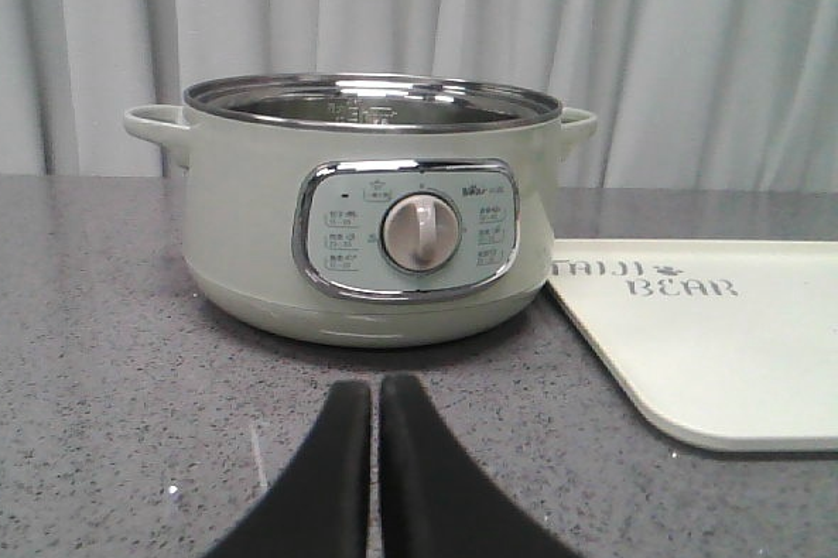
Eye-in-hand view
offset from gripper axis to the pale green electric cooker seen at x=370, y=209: Right by 5 millimetres / down by 38 millimetres
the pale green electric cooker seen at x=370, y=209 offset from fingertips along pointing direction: 231 millimetres
